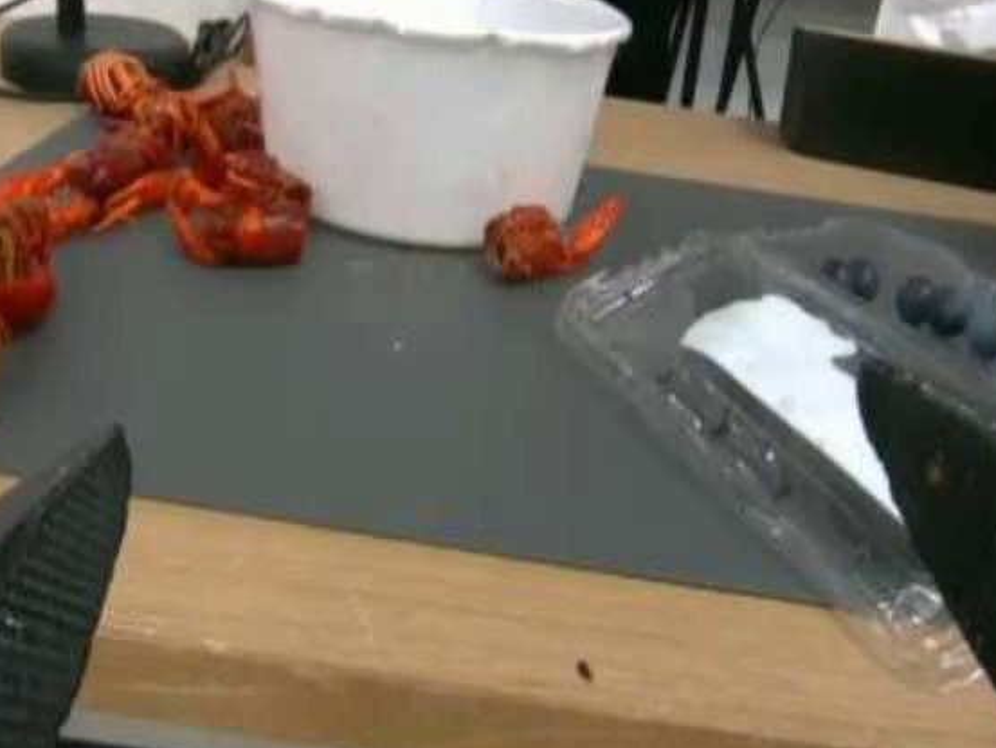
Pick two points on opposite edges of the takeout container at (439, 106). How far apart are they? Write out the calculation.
True span ≈ 17.7 cm
Edges: (260, 83), (591, 127)
Span in the image = √((591 − 260)² + (127 − 83)²) = 334 px
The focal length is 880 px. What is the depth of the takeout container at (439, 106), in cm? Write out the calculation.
Distance = focal length × true span / span in the image = 880 × 17.7 / 334 = 46.6 cm
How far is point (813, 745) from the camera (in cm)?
22.9
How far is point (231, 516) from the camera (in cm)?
27.9
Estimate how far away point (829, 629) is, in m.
0.26
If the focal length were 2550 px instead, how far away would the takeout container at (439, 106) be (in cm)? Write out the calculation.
Distance = focal length × true span / span in the image = 2550 × 17.7 / 334 = 135.1 cm
